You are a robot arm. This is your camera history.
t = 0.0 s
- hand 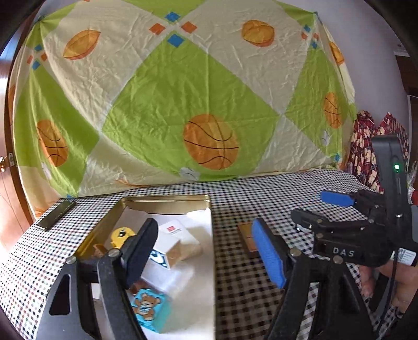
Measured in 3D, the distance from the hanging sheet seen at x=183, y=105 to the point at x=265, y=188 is 32 cm.
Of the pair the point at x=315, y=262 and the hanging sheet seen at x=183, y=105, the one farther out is the hanging sheet seen at x=183, y=105.
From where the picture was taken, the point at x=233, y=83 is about 38 cm away.
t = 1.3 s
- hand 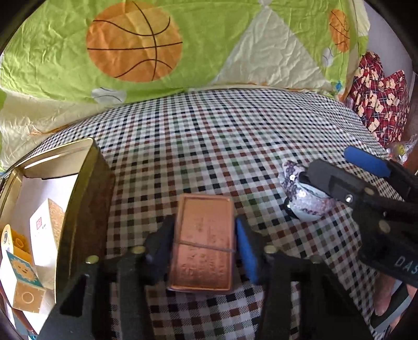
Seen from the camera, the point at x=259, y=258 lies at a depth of 7 cm.
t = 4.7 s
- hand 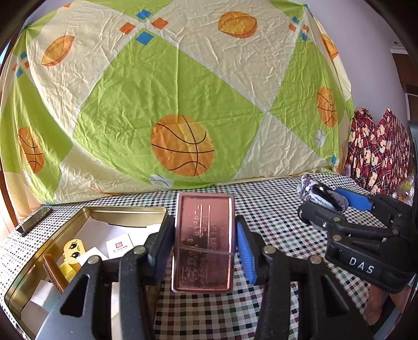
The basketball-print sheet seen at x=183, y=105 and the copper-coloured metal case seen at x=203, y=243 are 34 cm apart.
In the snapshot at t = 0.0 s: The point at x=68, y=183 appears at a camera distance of 37 cm.
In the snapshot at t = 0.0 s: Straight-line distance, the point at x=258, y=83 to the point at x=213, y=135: 22 cm.
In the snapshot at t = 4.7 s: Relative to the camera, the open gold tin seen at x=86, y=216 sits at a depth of 26 cm.
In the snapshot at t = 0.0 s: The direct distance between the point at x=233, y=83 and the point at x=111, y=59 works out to 35 cm.
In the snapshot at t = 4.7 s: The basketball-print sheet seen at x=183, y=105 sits 35 cm from the camera.
